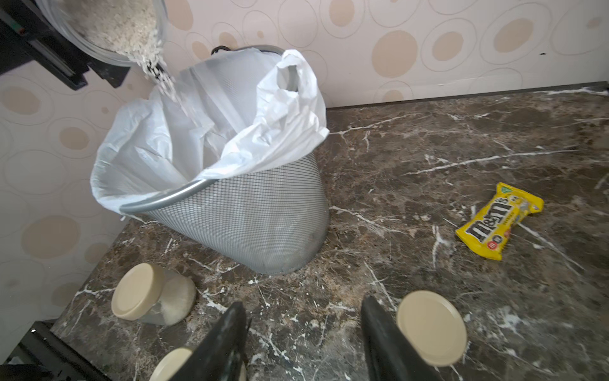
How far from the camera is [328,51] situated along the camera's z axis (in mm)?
562

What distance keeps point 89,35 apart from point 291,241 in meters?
0.305

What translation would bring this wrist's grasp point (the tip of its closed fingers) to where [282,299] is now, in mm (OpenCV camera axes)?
(-38, 133, 286)

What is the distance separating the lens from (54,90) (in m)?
0.549

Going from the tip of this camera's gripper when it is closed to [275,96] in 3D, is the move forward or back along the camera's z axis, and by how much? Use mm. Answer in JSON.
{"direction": "forward", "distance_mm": 91}

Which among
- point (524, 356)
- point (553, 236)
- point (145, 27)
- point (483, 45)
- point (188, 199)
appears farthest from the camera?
point (483, 45)

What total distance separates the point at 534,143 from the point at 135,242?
939 mm

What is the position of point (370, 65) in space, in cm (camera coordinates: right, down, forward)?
(17.5, -30.4, 55.9)

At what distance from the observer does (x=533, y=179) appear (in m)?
0.358

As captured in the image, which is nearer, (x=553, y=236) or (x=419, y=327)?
(x=419, y=327)

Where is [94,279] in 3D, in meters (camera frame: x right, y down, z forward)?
(-0.553, 0.222, 0.562)

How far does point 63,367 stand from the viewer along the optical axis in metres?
0.433

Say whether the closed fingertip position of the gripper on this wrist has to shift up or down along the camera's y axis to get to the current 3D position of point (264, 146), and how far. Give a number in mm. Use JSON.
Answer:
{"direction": "up", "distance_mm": 84}

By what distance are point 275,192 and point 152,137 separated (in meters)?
0.201

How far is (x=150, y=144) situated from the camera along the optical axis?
0.302 metres

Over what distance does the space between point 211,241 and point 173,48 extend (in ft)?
2.340

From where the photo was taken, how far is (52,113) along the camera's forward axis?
548mm

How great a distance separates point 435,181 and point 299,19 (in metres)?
0.474

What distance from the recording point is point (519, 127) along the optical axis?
418 millimetres

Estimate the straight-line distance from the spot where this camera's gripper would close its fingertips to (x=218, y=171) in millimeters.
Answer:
121

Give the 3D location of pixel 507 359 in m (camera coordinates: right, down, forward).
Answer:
(0.248, 0.193, 0.258)

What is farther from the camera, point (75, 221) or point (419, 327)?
point (75, 221)

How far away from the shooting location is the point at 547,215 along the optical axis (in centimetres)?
32.6

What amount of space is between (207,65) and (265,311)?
1.299 feet

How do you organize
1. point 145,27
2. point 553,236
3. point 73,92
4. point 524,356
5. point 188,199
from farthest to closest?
point 73,92, point 553,236, point 524,356, point 145,27, point 188,199

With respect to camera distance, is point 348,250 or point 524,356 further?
point 348,250

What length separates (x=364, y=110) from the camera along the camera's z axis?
59.2 cm
